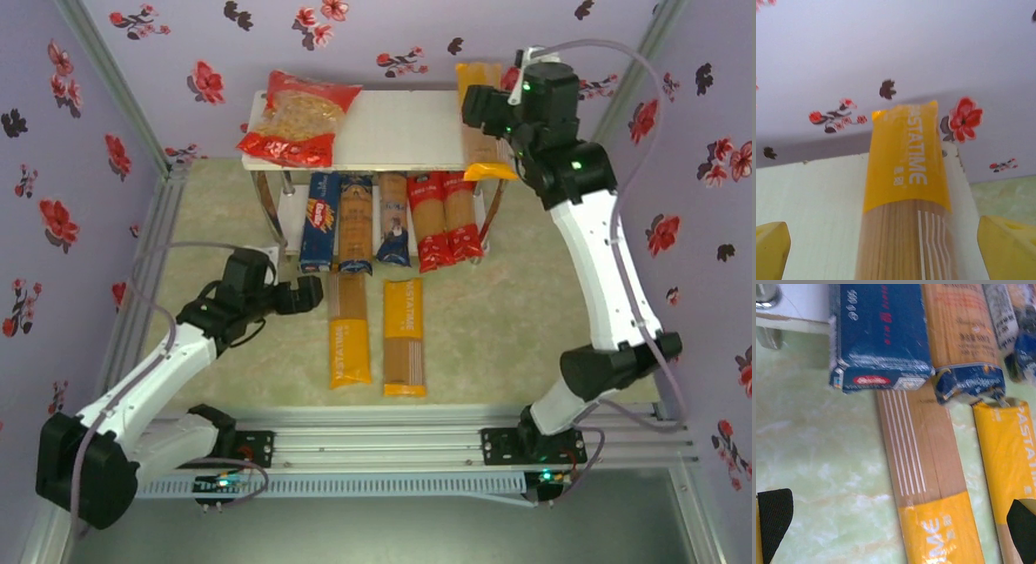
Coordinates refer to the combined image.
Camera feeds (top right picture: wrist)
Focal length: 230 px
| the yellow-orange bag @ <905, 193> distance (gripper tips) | 102 mm. |
